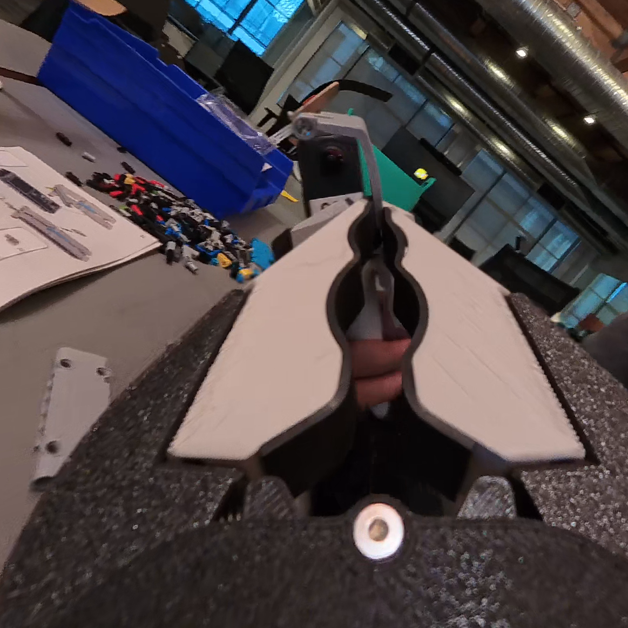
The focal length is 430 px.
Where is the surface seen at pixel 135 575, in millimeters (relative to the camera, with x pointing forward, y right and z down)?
(57, -18, 27)

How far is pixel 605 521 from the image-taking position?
5.5cm

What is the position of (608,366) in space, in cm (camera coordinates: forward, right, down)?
(35.3, 26.2, 4.4)

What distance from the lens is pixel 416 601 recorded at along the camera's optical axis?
5.0 cm

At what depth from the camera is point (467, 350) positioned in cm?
7.9

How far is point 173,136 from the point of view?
0.532 metres

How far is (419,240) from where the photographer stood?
0.355ft

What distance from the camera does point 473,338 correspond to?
81 mm

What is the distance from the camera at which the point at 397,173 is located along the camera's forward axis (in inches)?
57.34

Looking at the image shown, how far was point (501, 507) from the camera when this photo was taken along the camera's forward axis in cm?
5.8

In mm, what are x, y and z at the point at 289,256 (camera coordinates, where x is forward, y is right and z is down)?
(108, -4, -15)

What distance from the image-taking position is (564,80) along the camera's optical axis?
3.242m
